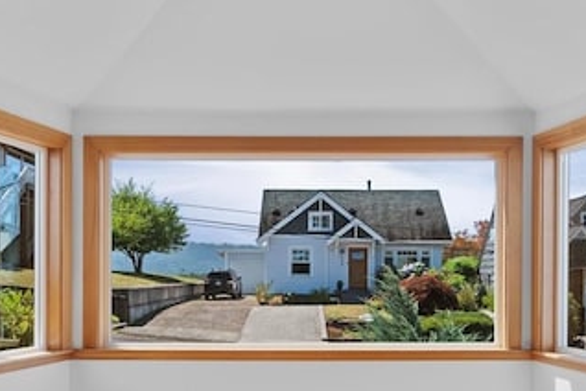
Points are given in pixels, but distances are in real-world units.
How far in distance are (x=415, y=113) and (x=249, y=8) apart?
4.12 ft

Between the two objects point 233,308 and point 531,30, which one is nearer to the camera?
point 531,30

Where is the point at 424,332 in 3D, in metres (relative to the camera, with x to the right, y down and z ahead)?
(0.87, 0.90, 4.97)

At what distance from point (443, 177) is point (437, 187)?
2.8 inches

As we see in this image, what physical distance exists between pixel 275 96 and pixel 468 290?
1778mm

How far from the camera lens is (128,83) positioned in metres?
4.75

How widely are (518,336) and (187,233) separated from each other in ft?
7.46

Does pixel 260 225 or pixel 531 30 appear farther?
pixel 260 225

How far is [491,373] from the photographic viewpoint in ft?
15.6

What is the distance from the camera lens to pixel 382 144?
494cm

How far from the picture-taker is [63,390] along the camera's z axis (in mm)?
4715

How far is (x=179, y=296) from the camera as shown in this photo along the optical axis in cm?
509

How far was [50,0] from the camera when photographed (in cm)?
382

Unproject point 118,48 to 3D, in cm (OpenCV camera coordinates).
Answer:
(-99, -83, 451)

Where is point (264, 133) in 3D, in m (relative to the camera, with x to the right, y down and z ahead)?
(-0.18, -0.39, 4.95)

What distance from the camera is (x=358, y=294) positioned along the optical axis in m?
5.06

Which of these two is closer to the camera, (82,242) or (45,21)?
(45,21)

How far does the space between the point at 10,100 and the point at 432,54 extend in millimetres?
2402

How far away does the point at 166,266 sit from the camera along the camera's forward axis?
515 cm

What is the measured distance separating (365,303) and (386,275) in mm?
232

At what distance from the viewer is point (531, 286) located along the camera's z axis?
4793 mm
